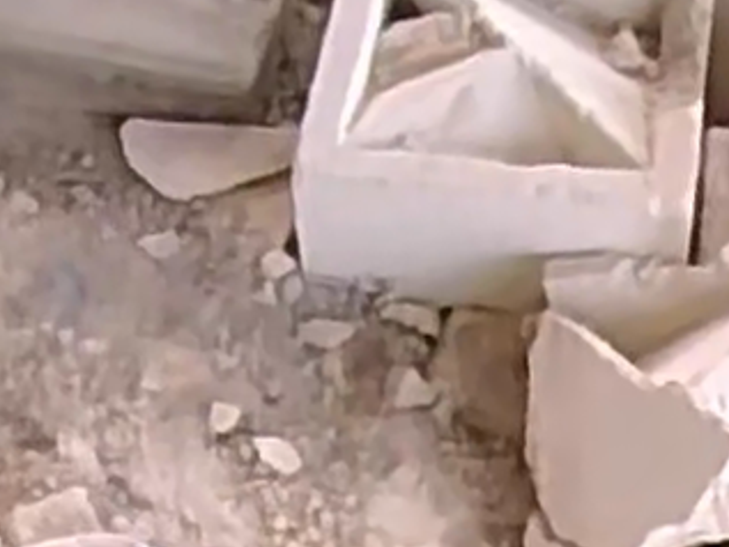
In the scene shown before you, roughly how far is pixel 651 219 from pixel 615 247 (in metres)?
0.02

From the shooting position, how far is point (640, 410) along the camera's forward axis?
76.7 cm

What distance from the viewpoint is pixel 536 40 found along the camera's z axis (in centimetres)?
89.6

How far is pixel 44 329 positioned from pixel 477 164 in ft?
0.78

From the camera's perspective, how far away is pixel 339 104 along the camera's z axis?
0.88 meters

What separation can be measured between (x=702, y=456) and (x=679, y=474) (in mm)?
13

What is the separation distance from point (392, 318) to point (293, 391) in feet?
0.24

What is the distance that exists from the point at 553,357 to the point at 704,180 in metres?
0.15

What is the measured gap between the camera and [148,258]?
35.96 inches

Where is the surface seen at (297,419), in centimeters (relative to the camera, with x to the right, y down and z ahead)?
(-3.3, 7.3, 85.3)

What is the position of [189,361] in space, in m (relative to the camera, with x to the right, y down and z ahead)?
(-0.089, 0.045, 0.871)

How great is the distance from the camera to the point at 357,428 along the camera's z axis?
0.85 m

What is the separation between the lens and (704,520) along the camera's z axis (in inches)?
29.51

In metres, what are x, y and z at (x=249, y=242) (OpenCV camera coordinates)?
(-0.061, -0.016, 0.912)

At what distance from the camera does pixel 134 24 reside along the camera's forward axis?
955 millimetres

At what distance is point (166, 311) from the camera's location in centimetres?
89.2

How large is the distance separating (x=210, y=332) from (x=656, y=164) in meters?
0.24

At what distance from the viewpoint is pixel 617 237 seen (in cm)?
83.6
